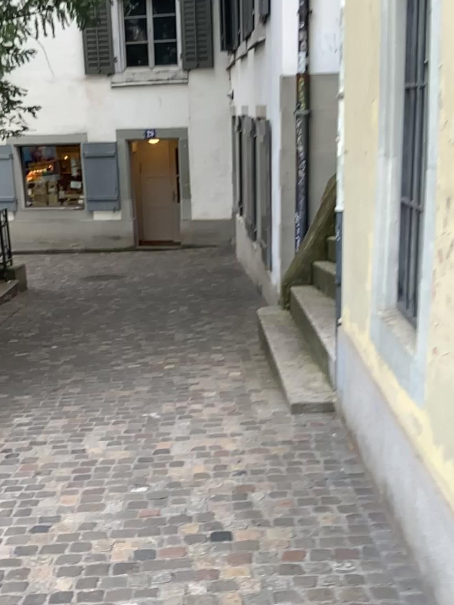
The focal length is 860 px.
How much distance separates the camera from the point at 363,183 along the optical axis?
159 inches

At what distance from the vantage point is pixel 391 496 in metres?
3.43

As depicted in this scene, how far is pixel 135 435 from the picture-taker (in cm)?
482

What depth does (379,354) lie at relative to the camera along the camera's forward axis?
3.95 metres

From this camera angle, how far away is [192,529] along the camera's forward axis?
3574 millimetres

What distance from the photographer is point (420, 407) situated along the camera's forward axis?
3.04m

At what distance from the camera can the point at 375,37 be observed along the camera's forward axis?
3.80m

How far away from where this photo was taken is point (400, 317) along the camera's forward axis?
3.95m

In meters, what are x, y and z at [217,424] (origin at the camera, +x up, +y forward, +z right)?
(-0.69, 4.89, -0.05)

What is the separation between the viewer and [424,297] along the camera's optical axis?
9.55 feet
